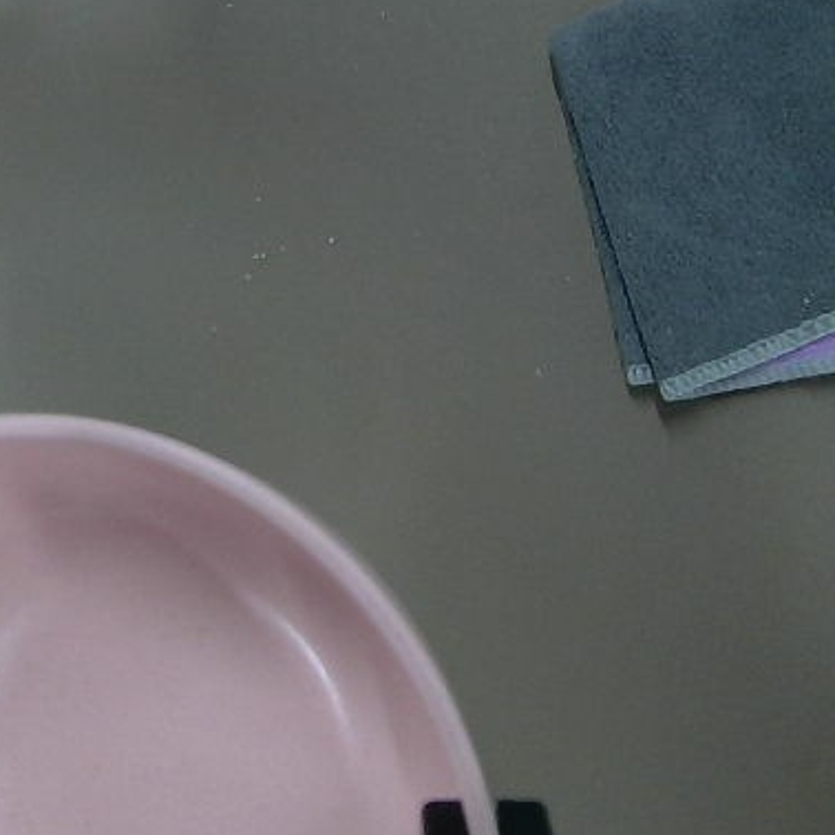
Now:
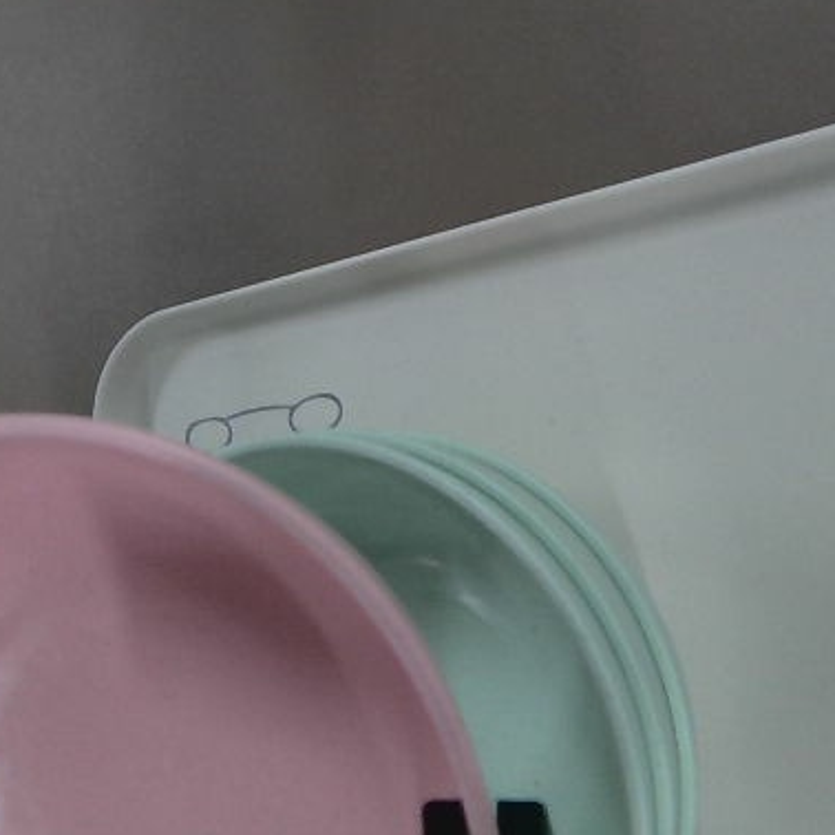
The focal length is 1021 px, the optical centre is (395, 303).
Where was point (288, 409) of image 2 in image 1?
out of view
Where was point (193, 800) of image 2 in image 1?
out of view
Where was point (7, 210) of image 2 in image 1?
out of view
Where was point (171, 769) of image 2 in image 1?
out of view
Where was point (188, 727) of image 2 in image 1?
out of view
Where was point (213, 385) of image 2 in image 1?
out of view
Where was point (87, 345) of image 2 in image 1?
out of view
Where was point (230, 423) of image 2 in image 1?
out of view
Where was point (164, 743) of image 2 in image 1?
out of view
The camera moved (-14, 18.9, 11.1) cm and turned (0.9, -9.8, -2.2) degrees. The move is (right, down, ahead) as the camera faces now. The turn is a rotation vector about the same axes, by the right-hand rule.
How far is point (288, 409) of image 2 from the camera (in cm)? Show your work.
Same point in image 1: out of view, so can't triangulate
Depth ≈ 31.8 cm
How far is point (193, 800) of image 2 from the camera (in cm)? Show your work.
Same point in image 1: out of view, so can't triangulate
Depth ≈ 19.6 cm
